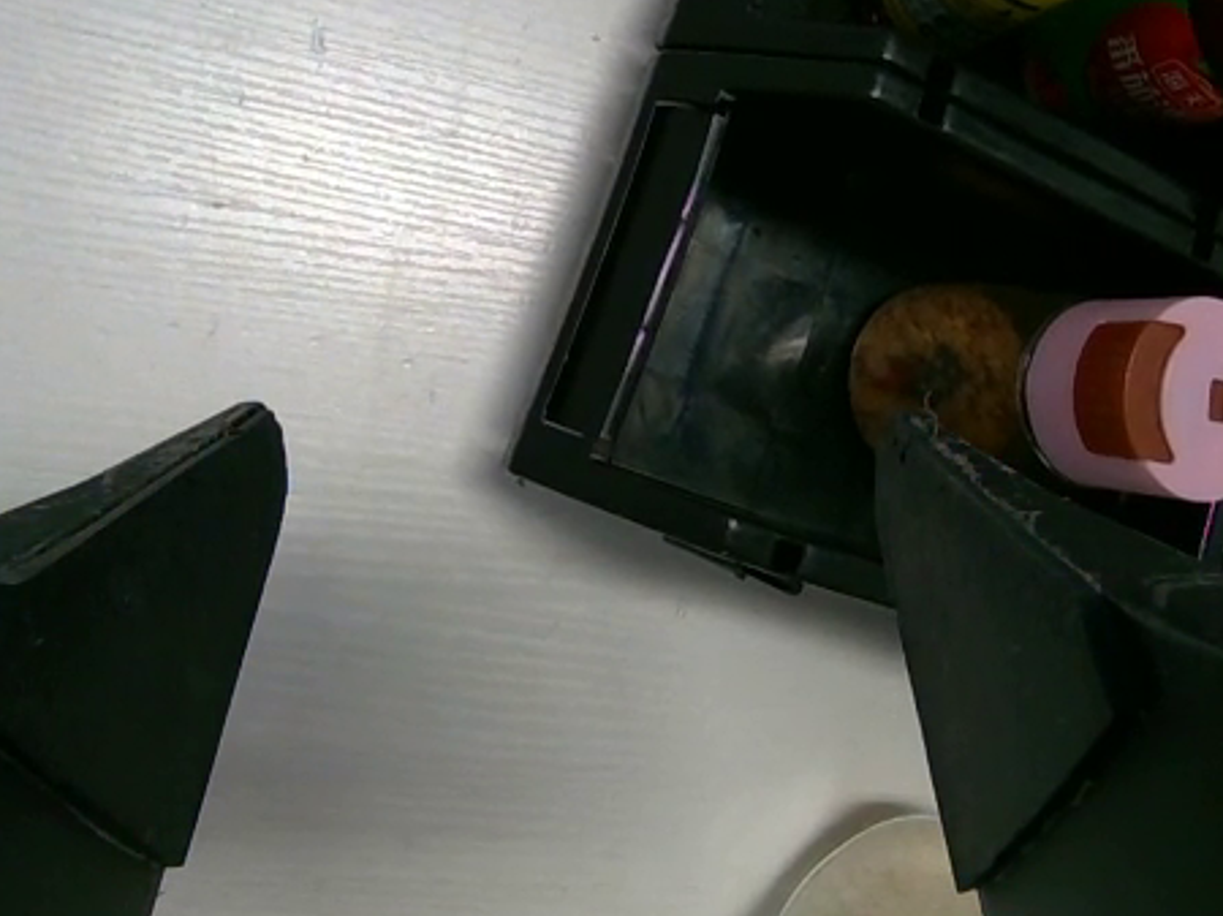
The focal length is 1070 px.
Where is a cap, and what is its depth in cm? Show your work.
Location: (1156, 395)
Edges: (1155, 300), (1155, 493)
Size in pixels = 493 - 300 = 193 px
Physical size ≈ 4.3 cm
Distance = focal length * physical size / size in pixels = 1070 * 4.3 / 193 = 23.8 cm
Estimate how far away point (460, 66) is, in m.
0.301
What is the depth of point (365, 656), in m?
0.286
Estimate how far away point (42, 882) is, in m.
0.089
